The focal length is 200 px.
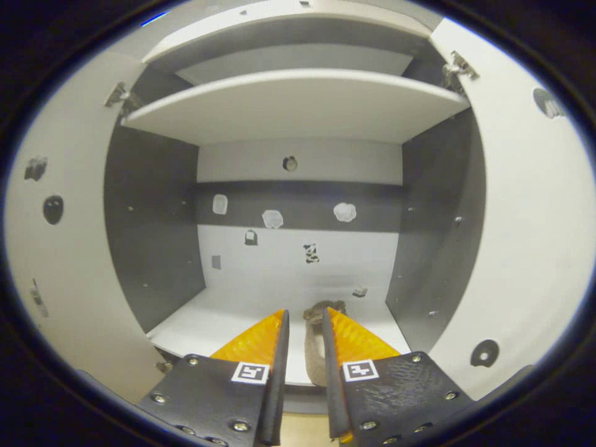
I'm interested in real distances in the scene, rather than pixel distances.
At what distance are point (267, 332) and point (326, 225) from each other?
0.341m

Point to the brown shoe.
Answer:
[314,347]

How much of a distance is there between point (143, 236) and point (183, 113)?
0.251 meters

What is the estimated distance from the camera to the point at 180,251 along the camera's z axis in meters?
0.403

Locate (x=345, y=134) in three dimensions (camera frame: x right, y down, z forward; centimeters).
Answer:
(9.6, -20.7, 36.5)

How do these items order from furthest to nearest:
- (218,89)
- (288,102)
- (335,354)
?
(288,102), (218,89), (335,354)

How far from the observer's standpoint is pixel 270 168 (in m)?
0.428

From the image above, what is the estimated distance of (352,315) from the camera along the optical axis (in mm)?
390

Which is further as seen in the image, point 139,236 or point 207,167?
point 207,167

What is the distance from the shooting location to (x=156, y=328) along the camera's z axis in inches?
11.14

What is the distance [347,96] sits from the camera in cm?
20.1

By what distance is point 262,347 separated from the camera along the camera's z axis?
3.44 inches

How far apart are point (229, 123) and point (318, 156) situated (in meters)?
0.204

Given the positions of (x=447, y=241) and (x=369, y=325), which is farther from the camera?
(x=369, y=325)

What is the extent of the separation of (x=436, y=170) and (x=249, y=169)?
14.84 inches

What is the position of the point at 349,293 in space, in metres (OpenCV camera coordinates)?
(0.126, 0.194, 0.447)

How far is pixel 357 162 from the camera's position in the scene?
40.3 cm

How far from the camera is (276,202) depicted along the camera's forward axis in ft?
1.432
